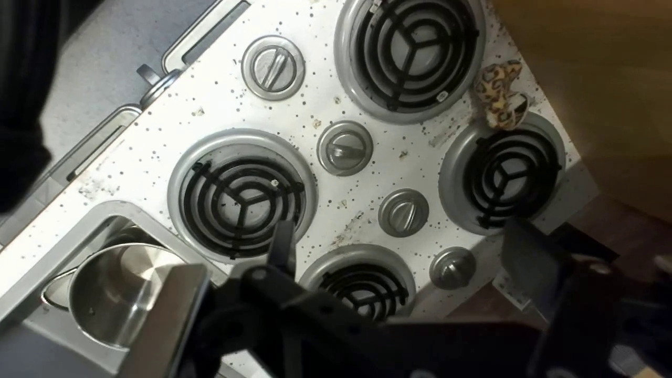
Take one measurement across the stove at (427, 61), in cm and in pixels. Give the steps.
True span: about 12.8 cm
Edge pixels: (336, 61), (481, 61)
Span in pixels = 481 - 336 = 145 px
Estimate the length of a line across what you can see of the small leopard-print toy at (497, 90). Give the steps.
True span: about 5.5 cm
Edge pixels: (497, 128), (498, 63)
Span in pixels = sqrt((498 - 497)^2 + (128 - 63)^2) = 65 px
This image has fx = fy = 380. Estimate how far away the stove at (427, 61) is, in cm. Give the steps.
Distance from the camera = focal length * true span / span in pixels = 380 * 12.8 / 145 = 33.5 cm
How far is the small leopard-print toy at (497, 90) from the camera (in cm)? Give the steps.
Distance from the camera = focal length * true span / span in pixels = 380 * 5.5 / 65 = 32.2 cm
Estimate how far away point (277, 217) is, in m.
0.359
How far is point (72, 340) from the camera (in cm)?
41.7
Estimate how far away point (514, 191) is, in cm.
39.7
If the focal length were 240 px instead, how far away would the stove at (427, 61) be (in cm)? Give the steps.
Distance from the camera = focal length * true span / span in pixels = 240 * 12.8 / 145 = 21.2 cm
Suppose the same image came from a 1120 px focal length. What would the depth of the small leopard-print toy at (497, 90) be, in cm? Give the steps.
Distance from the camera = focal length * true span / span in pixels = 1120 * 5.5 / 65 = 94.8 cm
